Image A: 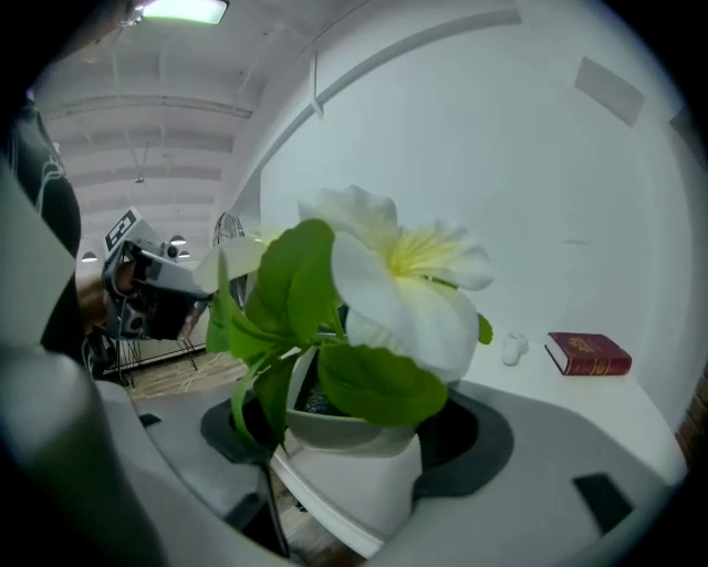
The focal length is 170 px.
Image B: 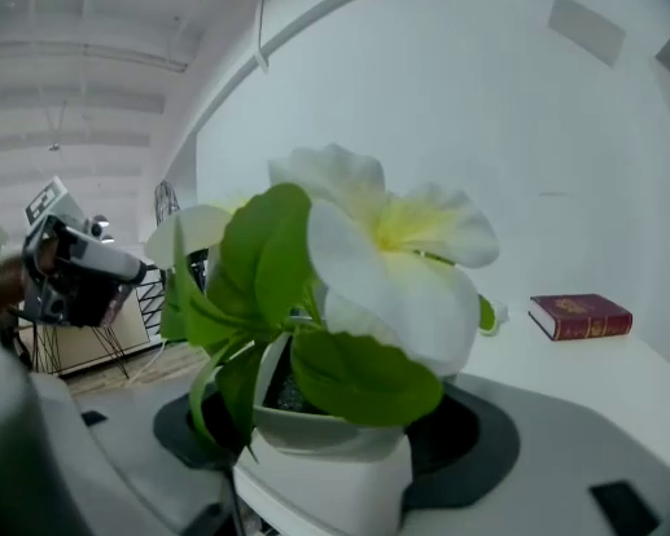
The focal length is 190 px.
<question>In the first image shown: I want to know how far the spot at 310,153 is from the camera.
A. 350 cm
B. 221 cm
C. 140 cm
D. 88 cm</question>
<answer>D</answer>
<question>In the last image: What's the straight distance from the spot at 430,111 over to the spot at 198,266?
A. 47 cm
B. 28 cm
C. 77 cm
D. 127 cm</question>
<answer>D</answer>
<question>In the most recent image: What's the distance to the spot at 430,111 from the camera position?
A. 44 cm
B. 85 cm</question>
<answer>A</answer>
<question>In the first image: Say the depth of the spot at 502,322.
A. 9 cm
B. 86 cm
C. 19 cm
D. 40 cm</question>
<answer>D</answer>
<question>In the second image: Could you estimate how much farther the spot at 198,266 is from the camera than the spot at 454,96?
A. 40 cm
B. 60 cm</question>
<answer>B</answer>
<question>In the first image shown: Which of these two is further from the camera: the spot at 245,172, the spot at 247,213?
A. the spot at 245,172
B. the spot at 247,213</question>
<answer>B</answer>
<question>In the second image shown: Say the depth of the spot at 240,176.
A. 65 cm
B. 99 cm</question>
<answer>B</answer>
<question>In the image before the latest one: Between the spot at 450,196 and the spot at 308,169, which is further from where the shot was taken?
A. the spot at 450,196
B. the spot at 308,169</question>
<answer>B</answer>
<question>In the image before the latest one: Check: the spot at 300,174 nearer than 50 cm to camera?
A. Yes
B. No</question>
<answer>B</answer>
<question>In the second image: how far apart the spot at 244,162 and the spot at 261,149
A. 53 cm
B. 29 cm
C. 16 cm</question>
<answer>C</answer>
